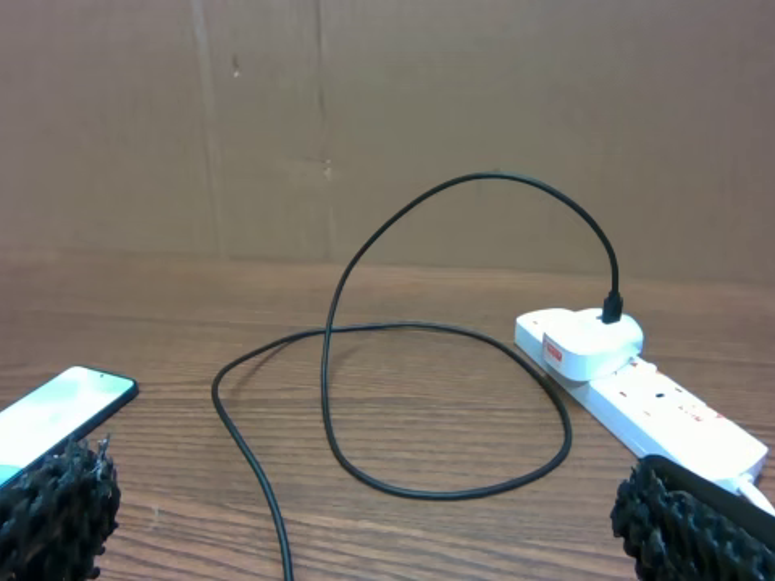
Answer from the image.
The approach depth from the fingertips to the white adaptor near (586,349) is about 24.9 cm.
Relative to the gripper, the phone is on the left.
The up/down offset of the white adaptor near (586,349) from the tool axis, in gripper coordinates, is 12.2 cm down.
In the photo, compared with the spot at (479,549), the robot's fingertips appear higher.
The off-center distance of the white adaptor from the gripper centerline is 14.5 cm right.
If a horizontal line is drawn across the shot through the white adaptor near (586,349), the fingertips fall below it.
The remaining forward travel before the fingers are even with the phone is 25.2 cm.
